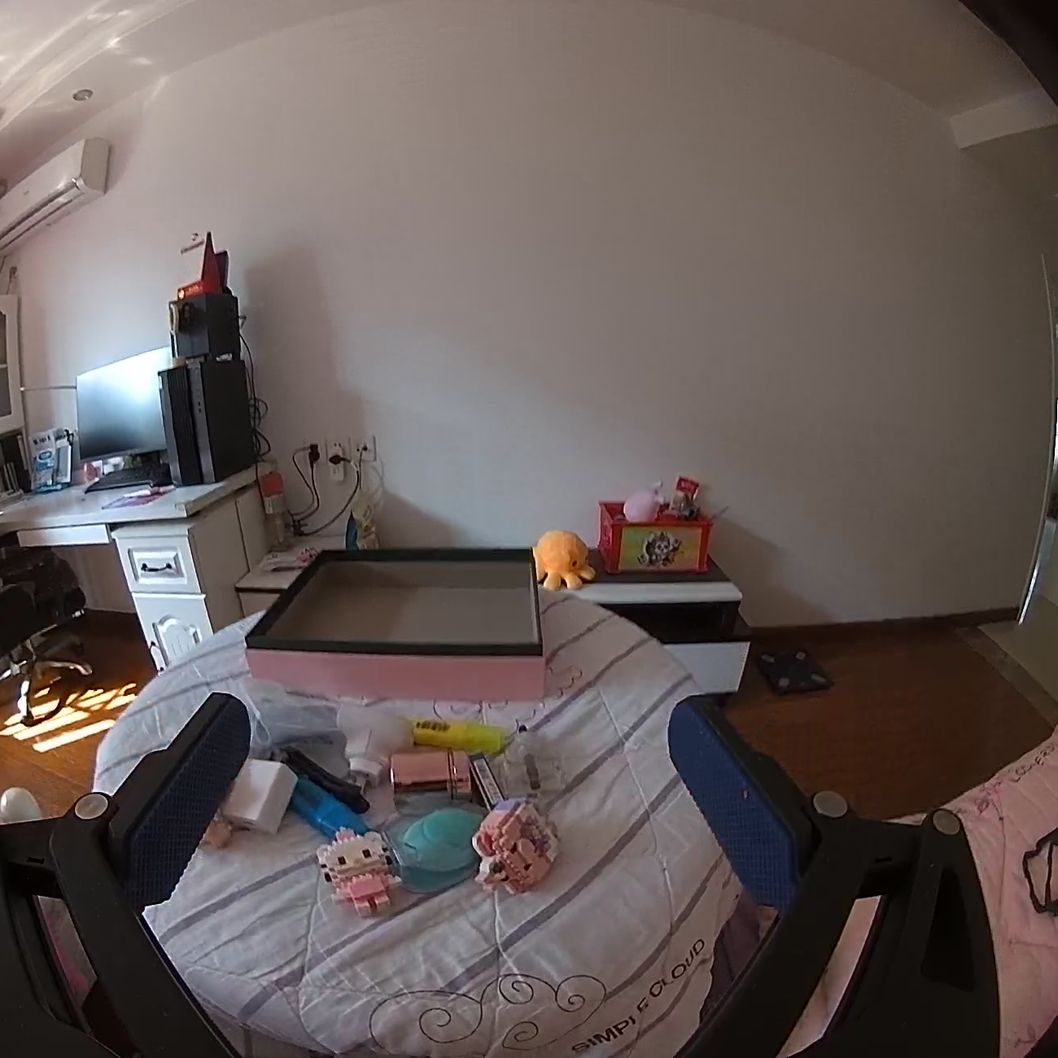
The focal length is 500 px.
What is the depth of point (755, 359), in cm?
133.3
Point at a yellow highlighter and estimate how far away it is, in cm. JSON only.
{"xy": [466, 736], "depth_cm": 37.0}
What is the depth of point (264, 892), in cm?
24.0
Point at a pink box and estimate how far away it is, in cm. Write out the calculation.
Position in the image: (413, 622)
Endpoints: (256, 624), (539, 624)
Span in pixels = 539 − 256 = 283 px
Physical span ≈ 29.6 cm
Distance from the camera = focal length × physical span ÷ span in pixels = 500 × 29.6 ÷ 283 = 52.3 cm
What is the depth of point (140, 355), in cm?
137.9
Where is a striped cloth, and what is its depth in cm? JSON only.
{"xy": [597, 960], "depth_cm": 19.5}
